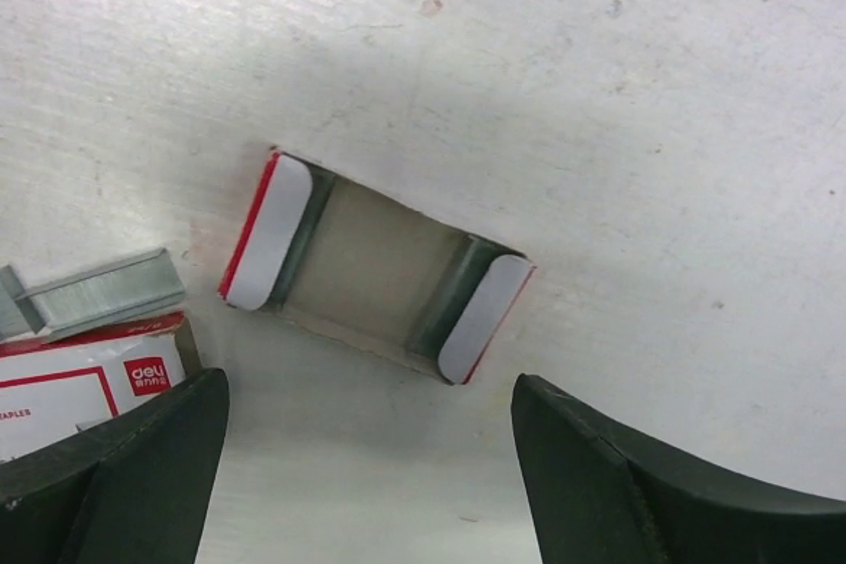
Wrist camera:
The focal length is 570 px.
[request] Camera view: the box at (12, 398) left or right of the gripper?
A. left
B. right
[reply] A
